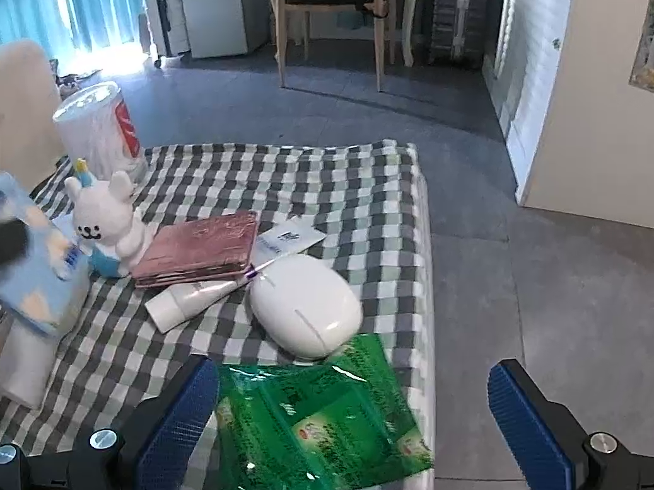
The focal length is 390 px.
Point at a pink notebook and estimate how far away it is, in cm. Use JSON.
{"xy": [202, 247], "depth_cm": 21.2}
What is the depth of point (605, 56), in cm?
68.9
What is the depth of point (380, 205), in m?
0.25
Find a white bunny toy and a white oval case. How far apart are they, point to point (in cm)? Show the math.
White bunny toy: pixel (105, 222), depth ≈ 19.6 cm
White oval case: pixel (306, 304), depth ≈ 18.1 cm
Difference across the image ≈ 13.2 cm
Depth difference = 19.6 - 18.1 = 1.5 cm
Straight-line distance = √(difference across the image² + depth difference²) = √(13.2² + 1.5²) = 13.3 cm
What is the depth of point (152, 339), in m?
0.19
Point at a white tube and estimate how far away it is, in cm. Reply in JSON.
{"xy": [190, 301], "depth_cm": 19.5}
